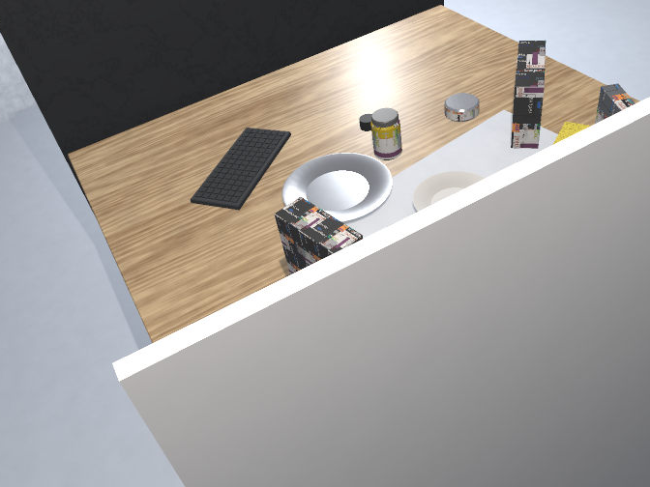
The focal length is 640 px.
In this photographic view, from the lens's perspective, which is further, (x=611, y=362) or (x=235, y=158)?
(x=235, y=158)

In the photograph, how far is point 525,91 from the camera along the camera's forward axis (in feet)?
4.516

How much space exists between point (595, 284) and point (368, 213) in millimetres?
648

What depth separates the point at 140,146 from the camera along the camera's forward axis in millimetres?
1729

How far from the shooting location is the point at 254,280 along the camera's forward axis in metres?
1.296

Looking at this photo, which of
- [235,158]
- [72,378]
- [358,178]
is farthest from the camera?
[72,378]

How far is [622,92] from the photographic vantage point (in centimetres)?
128.0

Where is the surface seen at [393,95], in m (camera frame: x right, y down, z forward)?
(0.183, -0.399, 1.730)

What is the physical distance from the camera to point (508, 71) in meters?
1.734

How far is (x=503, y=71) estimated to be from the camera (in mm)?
1734

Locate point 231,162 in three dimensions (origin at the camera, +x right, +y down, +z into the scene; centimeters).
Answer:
(-23.0, -19.9, 158.0)

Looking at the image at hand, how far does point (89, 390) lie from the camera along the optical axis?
2.157 m

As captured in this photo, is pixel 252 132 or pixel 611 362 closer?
pixel 611 362

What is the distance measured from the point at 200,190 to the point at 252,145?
0.649 feet

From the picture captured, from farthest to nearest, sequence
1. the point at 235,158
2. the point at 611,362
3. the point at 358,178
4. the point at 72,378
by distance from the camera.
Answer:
the point at 72,378 → the point at 235,158 → the point at 358,178 → the point at 611,362

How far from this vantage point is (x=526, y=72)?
1.407 meters

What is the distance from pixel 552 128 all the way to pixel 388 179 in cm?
42.2

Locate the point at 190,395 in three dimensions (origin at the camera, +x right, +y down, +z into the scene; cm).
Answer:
(-11.1, 12.5, 52.9)

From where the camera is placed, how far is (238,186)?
4.935 feet

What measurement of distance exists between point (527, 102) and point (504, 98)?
257 mm

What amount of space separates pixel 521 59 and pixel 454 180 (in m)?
0.321

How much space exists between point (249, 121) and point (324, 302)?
127.2 centimetres

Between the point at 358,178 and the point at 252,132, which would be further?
the point at 252,132
